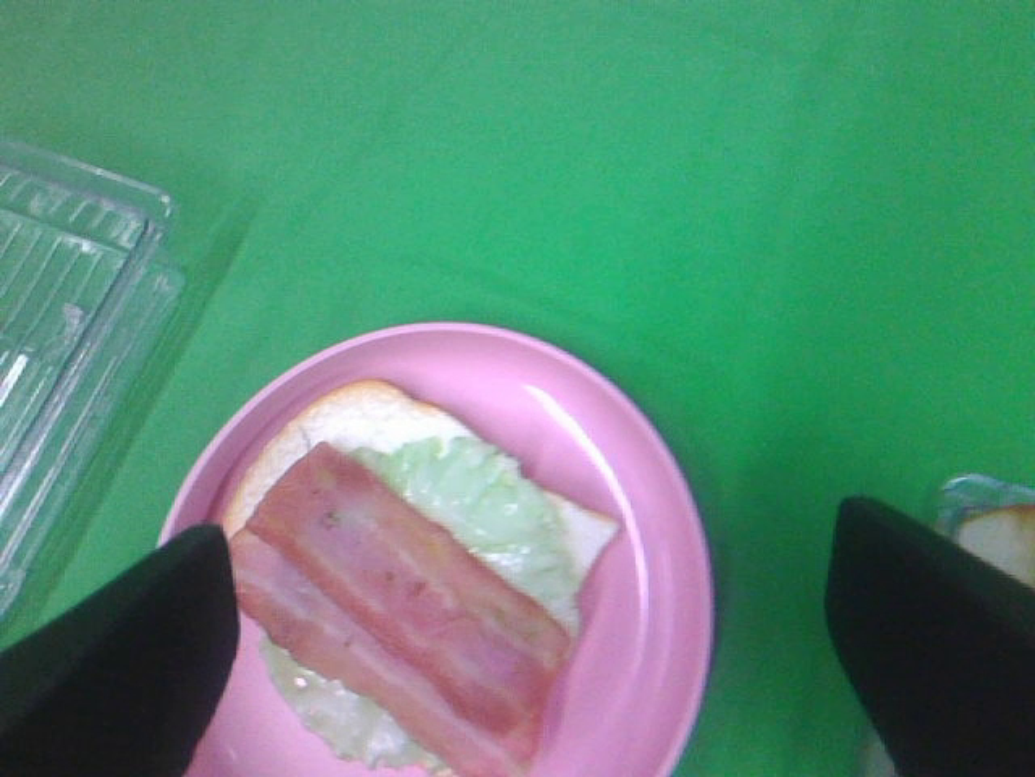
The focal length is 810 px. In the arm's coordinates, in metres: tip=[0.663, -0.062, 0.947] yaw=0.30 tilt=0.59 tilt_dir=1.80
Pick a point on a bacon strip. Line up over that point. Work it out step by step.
Bacon strip: pixel (443, 619)
Where the gripper would land: (480, 554)
Error right in the image ≈ -0.013 m
Error up in the image ≈ -0.022 m
Image right, in the arm's axes = (cos(yaw), sin(yaw)) = (cos(0.30), sin(0.30)) = (0.955, 0.296)
Image up, in the arm's axes = (-sin(yaw), cos(yaw)) = (-0.296, 0.955)
Move = error right × image right + error up × image up = -0.013 × (0.955, 0.296) + (-0.022) × (-0.296, 0.955) = (-0.006, -0.025) m
Goal = tip + move = (0.663, -0.062) + (-0.006, -0.025) = (0.657, -0.087) m
Distance to move = √((-0.006)² + (-0.025)²) = 0.026 m
Lined up already (within 0.02 m)? 0.026 ≥ 0.02, so no
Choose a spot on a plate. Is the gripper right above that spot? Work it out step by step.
Plate: pixel (631, 688)
Where the gripper would land: (480, 554)
Error right in the image ≈ 0.057 m
Error up in the image ≈ -0.048 m
Image right, in the arm's axes = (cos(yaw), sin(yaw)) = (cos(0.30), sin(0.30)) = (0.955, 0.296)
Image up, in the arm's axes = (-sin(yaw), cos(yaw)) = (-0.296, 0.955)
Move = error right × image right + error up × image up = 0.057 × (0.955, 0.296) + (-0.048) × (-0.296, 0.955) = (0.069, -0.029) m
Goal = tip + move = (0.663, -0.062) + (0.069, -0.029) = (0.732, -0.091) m
Distance to move = √(0.069² + (-0.029)²) = 0.075 m
Lined up (within 0.02 m)? 0.075 ≥ 0.02, so no
